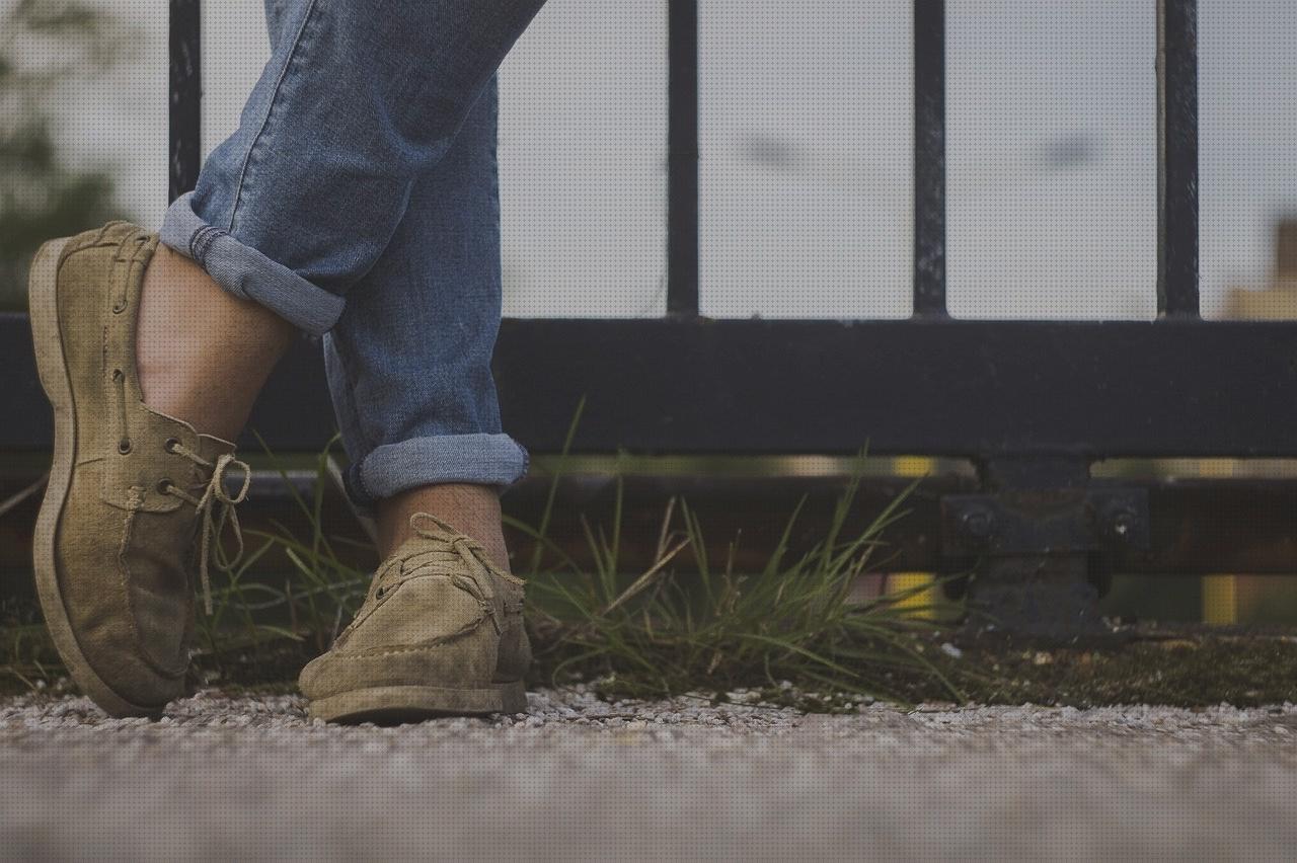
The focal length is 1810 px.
Operator: i need the depth for the laced bow @ 208,505
[A] 100.5 cm
[B] 175.4 cm
Robot: A
Operator: How far off is the rolled jeans cuff @ 435,465 from whoever took this picture?
[A] 44.3 cm
[B] 158.0 cm
[C] 67.7 cm
[D] 103.4 cm
Robot: D
Operator: How far does the tan suede shoe @ 116,482 sit from the laced bow @ 208,505?
[A] 5.1 cm
[B] 2.5 cm
Robot: A
Operator: If I'm looking through this camera, how far away is the tan suede shoe @ 116,482?
[A] 154.3 cm
[B] 63.0 cm
[C] 241.4 cm
[D] 98.6 cm
Robot: D
Operator: How do the surface at 1057,529 and the surface at 155,481 compare, which is closer to the camera?
[A] the surface at 155,481
[B] the surface at 1057,529
Robot: A
Operator: Does the gap between the lens and the shoe sole @ 63,482 exceed 200 cm?
[A] No
[B] Yes
Robot: A
